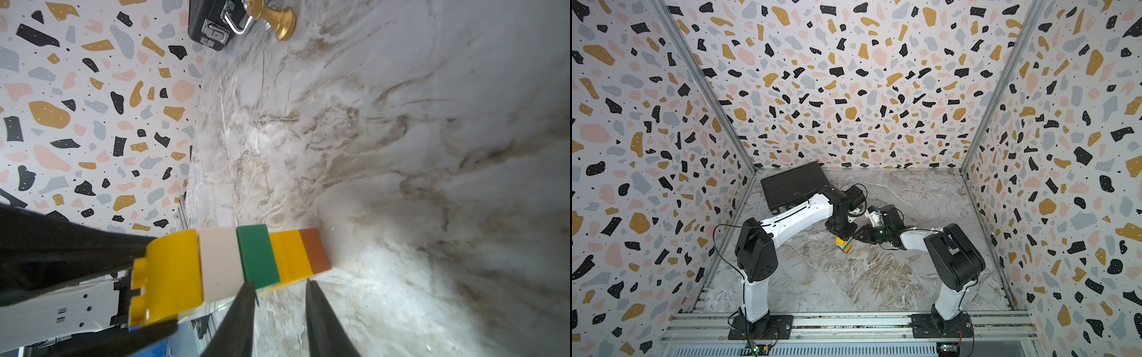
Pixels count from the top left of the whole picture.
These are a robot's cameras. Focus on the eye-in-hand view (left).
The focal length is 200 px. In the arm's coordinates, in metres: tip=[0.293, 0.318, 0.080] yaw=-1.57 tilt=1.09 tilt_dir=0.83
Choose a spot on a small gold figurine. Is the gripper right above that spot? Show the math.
Small gold figurine: at (275, 17)
Where the gripper would land: (361, 270)
Gap right in the image ~ -0.058 m
Gap up in the image ~ 0.214 m
Image right, in the arm's axes = (cos(yaw), sin(yaw)) = (cos(-1.57), sin(-1.57)) = (0.001, -1.000)
Image up, in the arm's axes = (-sin(yaw), cos(yaw)) = (1.000, 0.001)
Move = gap right * image right + gap up * image up = -0.058 * (0.001, -1.000) + 0.214 * (1.000, 0.001) = (0.214, 0.058) m
Target = tip + move = (0.293, 0.318) + (0.214, 0.058) = (0.507, 0.376) m
Length of the move = sqrt(0.214**2 + 0.058**2) = 0.222 m
Lined up (within 0.02 m)? 0.222 >= 0.02, so no
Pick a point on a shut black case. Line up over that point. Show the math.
Shut black case: at (210, 22)
Where the gripper would land: (361, 270)
Gap right in the image ~ -0.203 m
Gap up in the image ~ 0.314 m
Image right, in the arm's axes = (cos(yaw), sin(yaw)) = (cos(-1.57), sin(-1.57)) = (0.001, -1.000)
Image up, in the arm's axes = (-sin(yaw), cos(yaw)) = (1.000, 0.001)
Move = gap right * image right + gap up * image up = -0.203 * (0.001, -1.000) + 0.314 * (1.000, 0.001) = (0.314, 0.203) m
Target = tip + move = (0.293, 0.318) + (0.314, 0.203) = (0.607, 0.521) m
Length of the move = sqrt(0.314**2 + 0.203**2) = 0.374 m
Lined up to begin with (within 0.02 m)? 0.374 >= 0.02, so no
